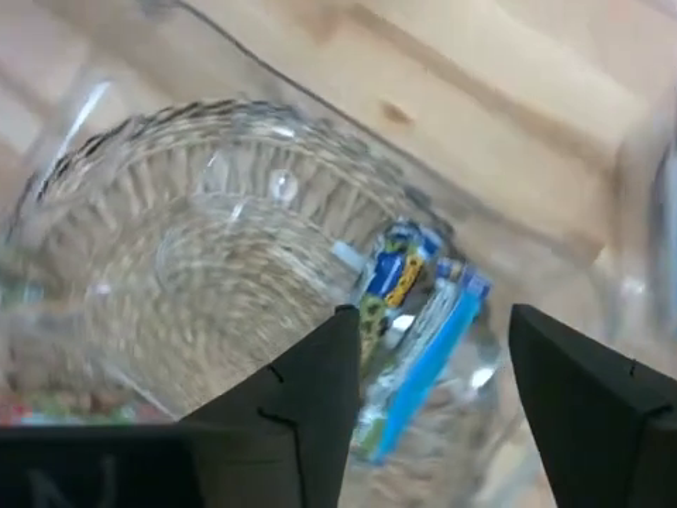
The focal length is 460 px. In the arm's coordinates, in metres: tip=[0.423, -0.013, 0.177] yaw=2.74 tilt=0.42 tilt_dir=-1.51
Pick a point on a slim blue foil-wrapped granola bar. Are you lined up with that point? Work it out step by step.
Slim blue foil-wrapped granola bar: at (412, 332)
Spot straight below the gripper: (476, 288)
Gap right in the picture ≈ -0.035 m
Gap up in the picture ≈ -0.025 m
Picture right, in the arm's axes = (cos(yaw), sin(yaw)) = (cos(2.74), sin(2.74)) = (-0.920, 0.391)
Picture up, in the arm's axes = (-sin(yaw), cos(yaw)) = (-0.391, -0.920)
Move = gap right · picture right + gap up · picture up = -0.035 · (-0.920, 0.391) + (-0.025) · (-0.391, -0.920) = (0.042, 0.009) m
Goal = tip + move = (0.423, -0.013) + (0.042, 0.009) = (0.465, -0.004) m
Length of the move = √(0.042² + 0.009²) = 0.043 m
Lined up (within 0.02 m)? 0.043 ≥ 0.02, so no
